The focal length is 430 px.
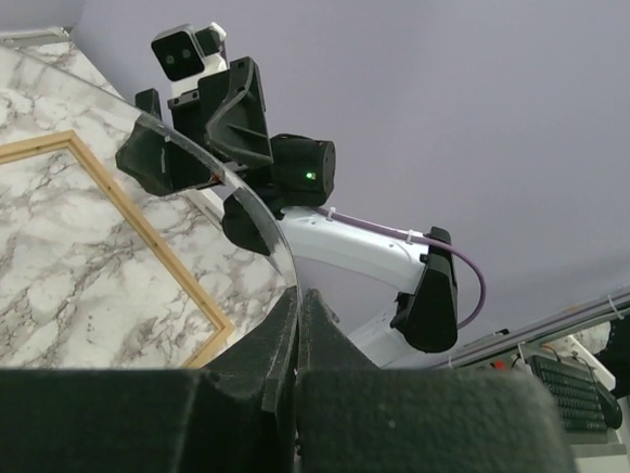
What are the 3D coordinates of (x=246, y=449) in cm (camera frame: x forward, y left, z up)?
(5.5, 0.9, -2.8)

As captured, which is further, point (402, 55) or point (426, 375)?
point (402, 55)

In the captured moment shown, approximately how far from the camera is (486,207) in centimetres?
75.9

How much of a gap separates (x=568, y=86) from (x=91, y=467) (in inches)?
30.09

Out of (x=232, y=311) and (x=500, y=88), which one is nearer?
(x=500, y=88)

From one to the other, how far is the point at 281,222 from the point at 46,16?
67.3 centimetres

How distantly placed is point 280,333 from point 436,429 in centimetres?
7.1

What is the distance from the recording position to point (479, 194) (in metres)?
0.752

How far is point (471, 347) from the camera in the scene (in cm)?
83.9

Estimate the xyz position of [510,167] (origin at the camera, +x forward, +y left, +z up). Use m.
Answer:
(0.715, -0.332, 0.117)

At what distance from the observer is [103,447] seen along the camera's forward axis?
0.031 m

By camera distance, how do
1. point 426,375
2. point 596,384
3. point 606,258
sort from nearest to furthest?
point 426,375
point 606,258
point 596,384

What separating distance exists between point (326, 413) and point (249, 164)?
33.4 centimetres

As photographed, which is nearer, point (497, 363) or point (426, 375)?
point (426, 375)

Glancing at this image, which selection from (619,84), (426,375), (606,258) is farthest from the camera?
(606,258)

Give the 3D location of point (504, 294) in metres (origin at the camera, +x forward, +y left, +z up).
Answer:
(0.822, -0.372, -0.114)

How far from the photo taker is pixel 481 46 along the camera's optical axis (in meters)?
0.649

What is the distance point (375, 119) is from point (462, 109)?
0.147m

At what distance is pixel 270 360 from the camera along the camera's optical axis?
3.27 inches

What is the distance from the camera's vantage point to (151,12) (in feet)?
2.625

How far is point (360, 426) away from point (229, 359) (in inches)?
2.26

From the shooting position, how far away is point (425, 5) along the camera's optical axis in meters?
0.650

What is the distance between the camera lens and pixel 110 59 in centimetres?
87.6
